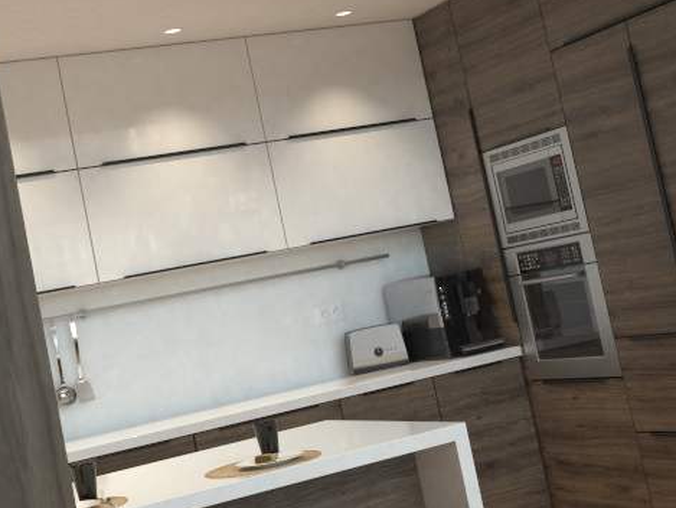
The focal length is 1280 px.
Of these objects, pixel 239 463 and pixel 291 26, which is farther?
pixel 291 26

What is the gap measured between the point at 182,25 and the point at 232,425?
160 cm

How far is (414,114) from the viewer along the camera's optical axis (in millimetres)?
5885

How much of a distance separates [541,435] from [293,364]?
44.0 inches

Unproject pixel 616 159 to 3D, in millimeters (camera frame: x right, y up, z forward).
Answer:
(1041, 358, 4917)

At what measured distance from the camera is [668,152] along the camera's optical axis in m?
4.67

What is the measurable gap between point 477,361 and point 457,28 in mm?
1452

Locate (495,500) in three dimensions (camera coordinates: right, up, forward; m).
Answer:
(0.65, -1.03, 5.53)

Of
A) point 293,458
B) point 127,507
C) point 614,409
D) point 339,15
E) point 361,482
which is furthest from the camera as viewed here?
point 339,15

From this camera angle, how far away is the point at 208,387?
562 cm

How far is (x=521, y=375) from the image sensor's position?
566 cm

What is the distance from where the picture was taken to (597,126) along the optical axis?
16.3ft

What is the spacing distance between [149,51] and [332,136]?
911 millimetres

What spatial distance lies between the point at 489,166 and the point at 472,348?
789 mm

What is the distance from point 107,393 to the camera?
5403 millimetres

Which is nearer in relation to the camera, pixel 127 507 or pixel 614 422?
pixel 127 507

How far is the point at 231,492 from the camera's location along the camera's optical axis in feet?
10.0

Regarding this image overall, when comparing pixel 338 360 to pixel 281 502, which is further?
pixel 338 360

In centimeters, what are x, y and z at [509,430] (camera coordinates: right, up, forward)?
(73, -75, 560)

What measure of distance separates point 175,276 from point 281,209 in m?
0.56

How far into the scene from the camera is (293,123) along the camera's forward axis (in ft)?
18.4

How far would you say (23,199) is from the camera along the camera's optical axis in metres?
5.01

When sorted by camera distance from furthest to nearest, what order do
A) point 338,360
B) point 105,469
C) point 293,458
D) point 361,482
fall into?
point 338,360 → point 105,469 → point 361,482 → point 293,458
